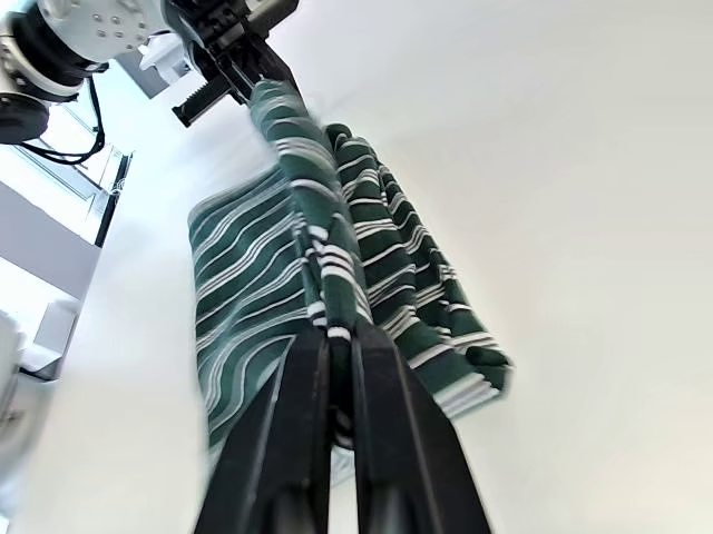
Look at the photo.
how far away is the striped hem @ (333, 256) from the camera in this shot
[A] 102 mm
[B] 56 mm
A
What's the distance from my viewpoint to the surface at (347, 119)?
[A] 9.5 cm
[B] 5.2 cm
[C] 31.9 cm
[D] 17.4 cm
C
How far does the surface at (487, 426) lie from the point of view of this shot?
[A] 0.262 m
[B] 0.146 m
B
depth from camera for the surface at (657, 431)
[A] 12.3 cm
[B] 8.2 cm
A
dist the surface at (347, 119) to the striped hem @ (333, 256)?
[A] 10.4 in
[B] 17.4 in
A
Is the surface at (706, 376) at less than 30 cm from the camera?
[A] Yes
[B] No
A
